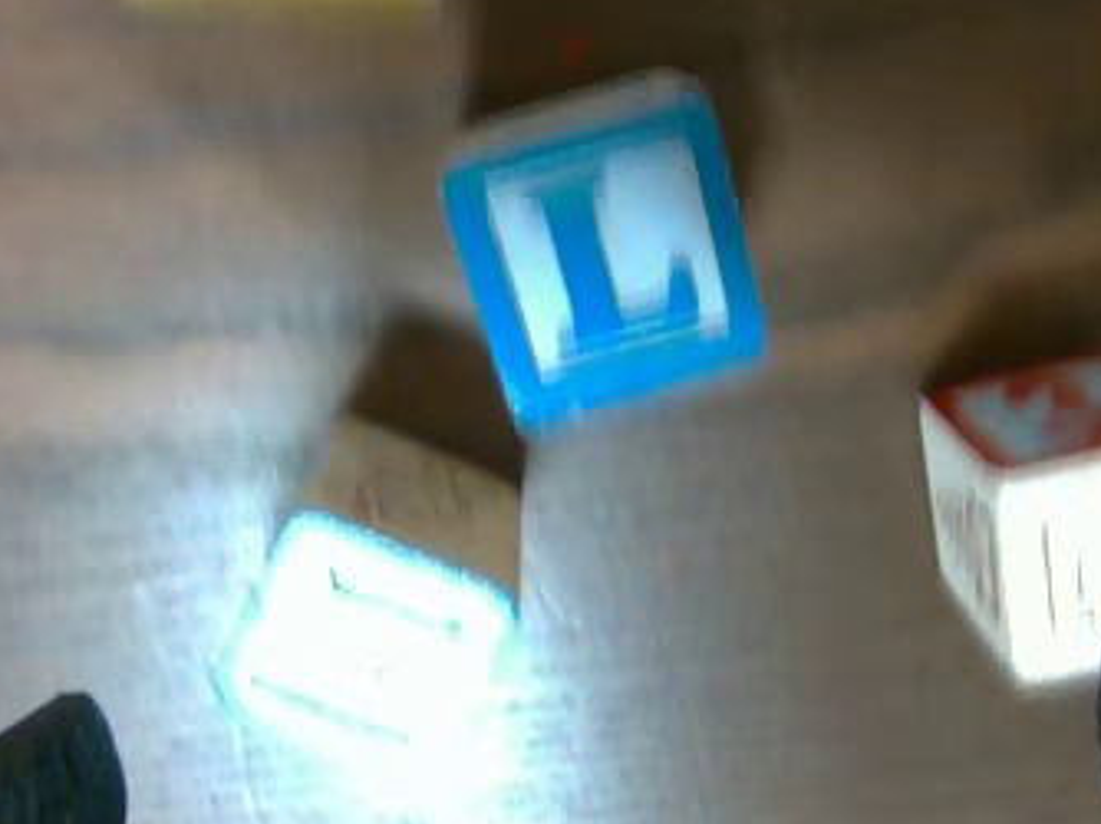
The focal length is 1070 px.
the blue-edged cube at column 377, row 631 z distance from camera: 12.9 cm
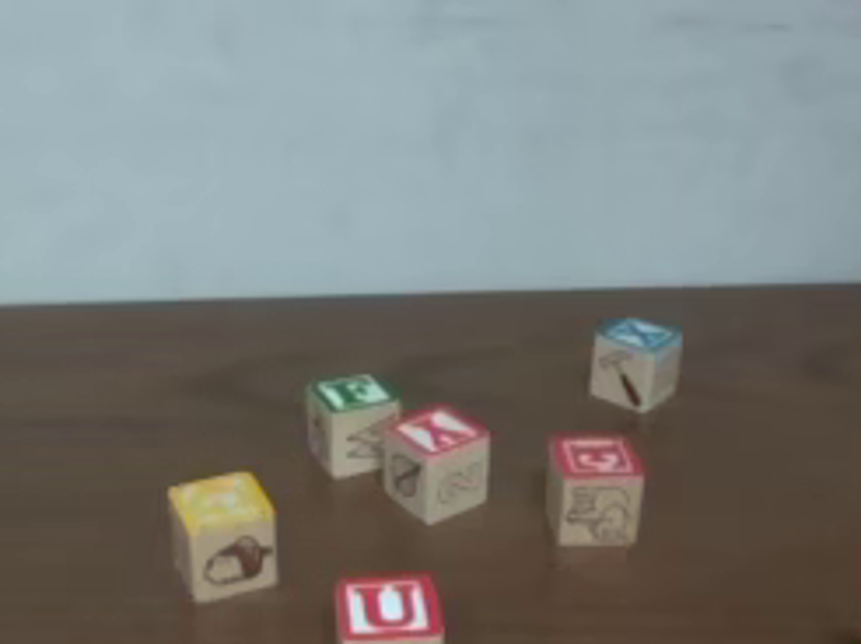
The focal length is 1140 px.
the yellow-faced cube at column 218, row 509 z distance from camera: 39.1 cm
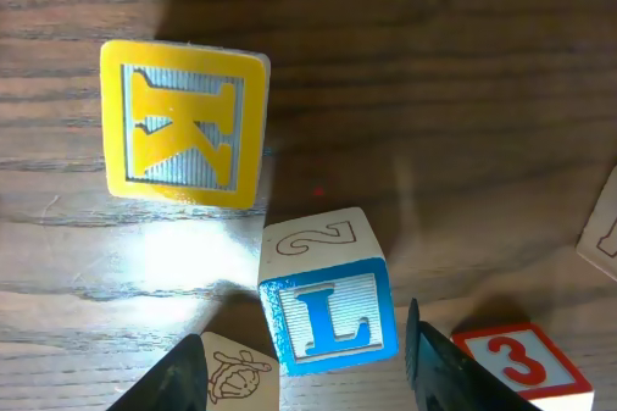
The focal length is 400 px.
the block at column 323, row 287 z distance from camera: 9.1 cm
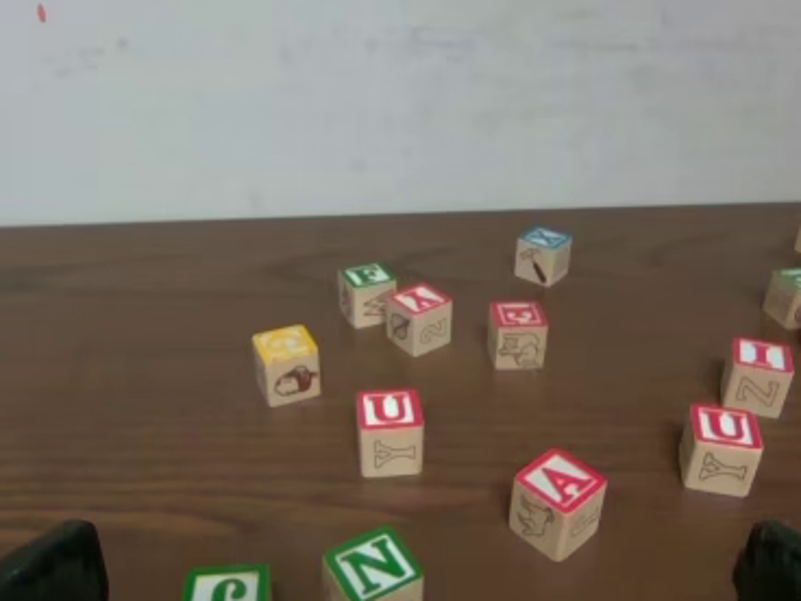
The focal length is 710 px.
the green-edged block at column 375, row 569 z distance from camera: 26.5 cm
